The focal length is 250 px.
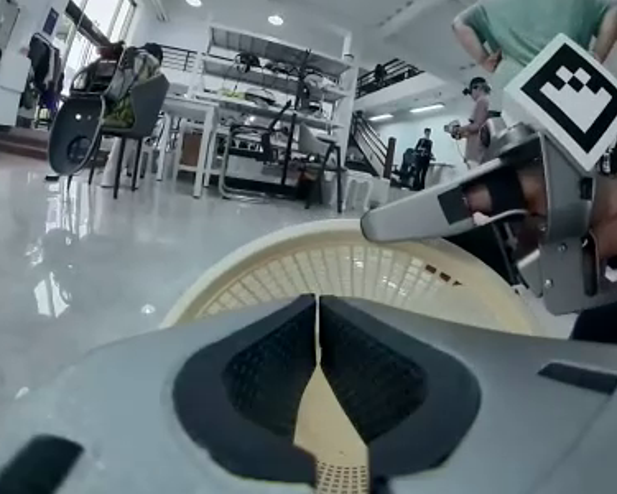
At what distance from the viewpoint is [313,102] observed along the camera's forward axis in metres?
2.791

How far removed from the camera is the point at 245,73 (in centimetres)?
239.2

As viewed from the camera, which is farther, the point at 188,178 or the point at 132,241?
the point at 188,178

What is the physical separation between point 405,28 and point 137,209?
169.71 inches

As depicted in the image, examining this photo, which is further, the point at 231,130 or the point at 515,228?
the point at 231,130

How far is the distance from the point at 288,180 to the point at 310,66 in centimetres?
152.3

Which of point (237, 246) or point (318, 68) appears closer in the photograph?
point (237, 246)

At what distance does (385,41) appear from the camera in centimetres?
304.5

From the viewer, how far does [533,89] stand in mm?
89

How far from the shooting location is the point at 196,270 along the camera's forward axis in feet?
2.552

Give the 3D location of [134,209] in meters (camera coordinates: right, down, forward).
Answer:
(-0.961, -0.153, 1.219)

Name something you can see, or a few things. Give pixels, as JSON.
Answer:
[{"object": "mesh", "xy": [343, 274]}]

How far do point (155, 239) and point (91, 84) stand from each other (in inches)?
42.27

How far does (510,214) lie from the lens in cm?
12.6

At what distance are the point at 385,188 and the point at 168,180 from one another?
2617 millimetres

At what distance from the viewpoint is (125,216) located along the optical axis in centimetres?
108.8

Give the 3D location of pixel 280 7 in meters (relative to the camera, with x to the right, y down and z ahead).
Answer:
(-0.445, -3.368, 2.477)

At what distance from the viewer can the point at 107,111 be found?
1.073m
